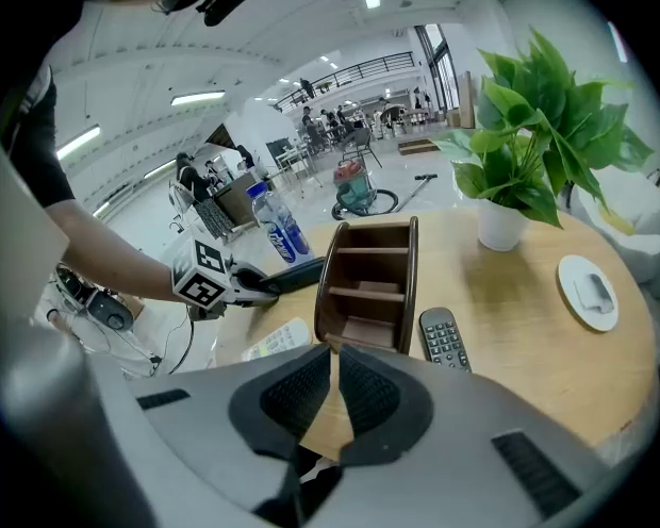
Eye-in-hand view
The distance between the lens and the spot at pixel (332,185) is 239.4 cm.
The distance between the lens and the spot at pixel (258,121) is 339.4 cm.
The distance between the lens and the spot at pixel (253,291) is 29.2 cm.
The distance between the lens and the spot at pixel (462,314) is 18.0 cm.
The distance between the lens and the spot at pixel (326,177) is 298.1 cm.
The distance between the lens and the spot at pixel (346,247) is 21.3 cm.
